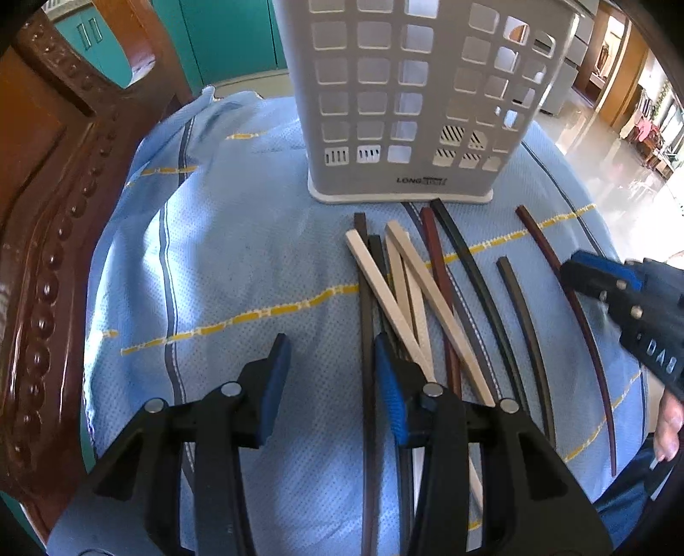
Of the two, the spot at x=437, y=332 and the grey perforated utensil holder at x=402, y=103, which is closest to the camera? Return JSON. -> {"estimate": "grey perforated utensil holder at x=402, y=103"}
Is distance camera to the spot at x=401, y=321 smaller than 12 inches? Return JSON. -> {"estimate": true}
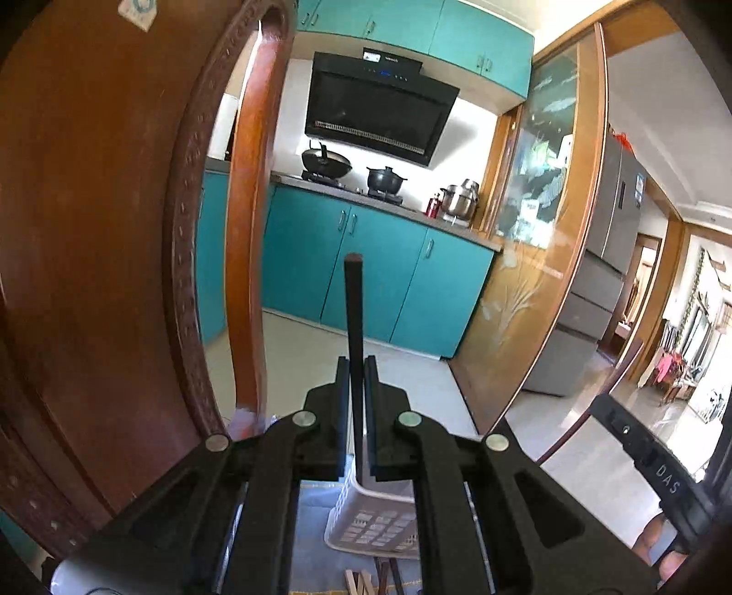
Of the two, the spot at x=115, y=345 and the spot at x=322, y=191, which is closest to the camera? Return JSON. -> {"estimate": "spot at x=115, y=345"}
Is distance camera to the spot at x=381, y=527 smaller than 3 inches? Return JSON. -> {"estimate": false}
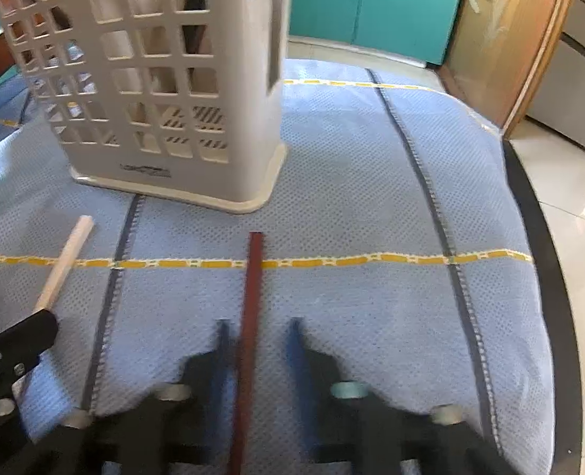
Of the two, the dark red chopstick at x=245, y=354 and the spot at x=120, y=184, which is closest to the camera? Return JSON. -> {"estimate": "dark red chopstick at x=245, y=354"}
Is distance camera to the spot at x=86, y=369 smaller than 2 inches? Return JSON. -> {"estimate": false}
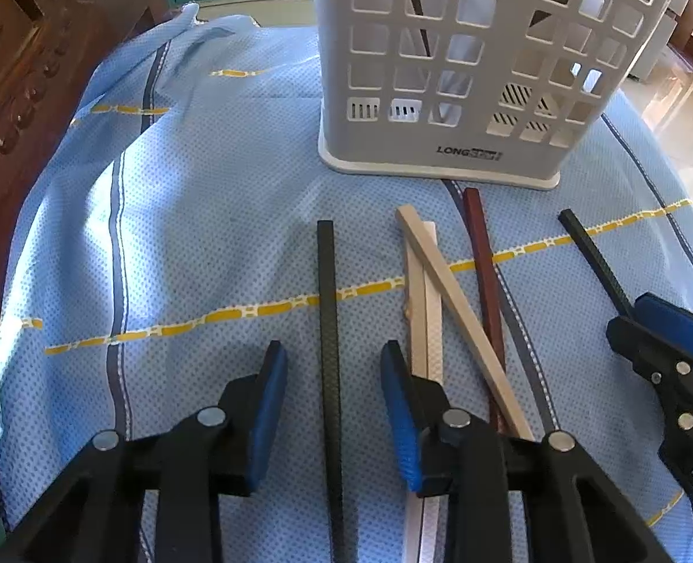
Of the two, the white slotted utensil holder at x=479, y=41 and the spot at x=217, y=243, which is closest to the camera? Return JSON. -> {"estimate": "white slotted utensil holder at x=479, y=41"}
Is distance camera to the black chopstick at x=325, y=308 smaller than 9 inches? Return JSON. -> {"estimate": true}
